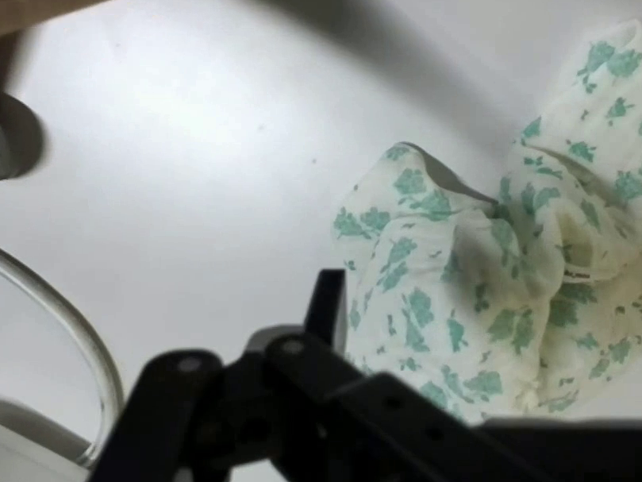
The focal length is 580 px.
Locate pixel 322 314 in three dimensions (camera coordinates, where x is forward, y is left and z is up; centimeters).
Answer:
(13.2, -0.1, -1.7)

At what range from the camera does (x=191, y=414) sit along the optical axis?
99 millimetres

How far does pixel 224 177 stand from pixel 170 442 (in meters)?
0.220

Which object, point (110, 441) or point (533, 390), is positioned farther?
point (533, 390)

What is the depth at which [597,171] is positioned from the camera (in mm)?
256

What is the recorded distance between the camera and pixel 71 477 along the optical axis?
1.133 feet

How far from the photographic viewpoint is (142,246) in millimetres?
322

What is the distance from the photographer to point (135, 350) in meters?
0.341

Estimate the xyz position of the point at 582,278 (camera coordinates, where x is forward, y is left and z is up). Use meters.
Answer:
(0.225, -0.106, -0.015)

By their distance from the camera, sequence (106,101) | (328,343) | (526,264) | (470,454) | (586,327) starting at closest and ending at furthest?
(470,454)
(328,343)
(526,264)
(586,327)
(106,101)

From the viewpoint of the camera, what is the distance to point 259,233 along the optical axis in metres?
0.306

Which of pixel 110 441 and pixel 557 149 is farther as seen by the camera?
pixel 557 149

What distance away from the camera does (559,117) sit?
0.253 metres

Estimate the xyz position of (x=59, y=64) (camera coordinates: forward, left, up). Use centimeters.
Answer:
(30.3, 12.7, 8.7)

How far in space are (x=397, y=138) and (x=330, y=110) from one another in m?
0.035

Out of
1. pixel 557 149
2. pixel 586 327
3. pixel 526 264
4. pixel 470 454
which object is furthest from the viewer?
pixel 557 149

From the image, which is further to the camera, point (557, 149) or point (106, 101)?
point (106, 101)

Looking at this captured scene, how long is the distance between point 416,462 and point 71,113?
0.284 metres

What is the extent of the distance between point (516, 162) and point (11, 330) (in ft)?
0.952

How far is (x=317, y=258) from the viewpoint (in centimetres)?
30.3

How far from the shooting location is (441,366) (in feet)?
0.742

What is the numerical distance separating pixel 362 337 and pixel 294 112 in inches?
4.45

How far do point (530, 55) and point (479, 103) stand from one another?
3.1cm
